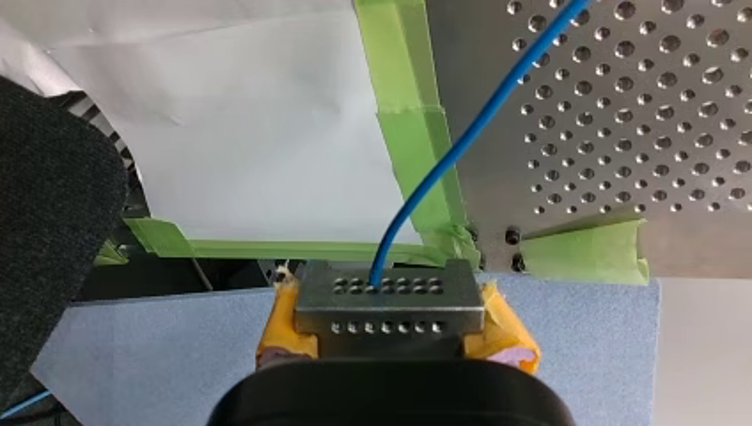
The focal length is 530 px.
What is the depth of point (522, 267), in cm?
39.9
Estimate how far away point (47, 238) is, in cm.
40.4
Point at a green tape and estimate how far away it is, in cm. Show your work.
Pixel: (586, 254)
Opposite edges: (525, 264), (636, 252)
Span in the image = sqrt((636 - 525)^2 + (264 - 252)^2) = 112 px
Actual span: about 7.4 cm
Depth = focal length * actual span / span in the image = 530 * 7.4 / 112 = 35.0 cm
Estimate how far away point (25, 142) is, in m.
0.420
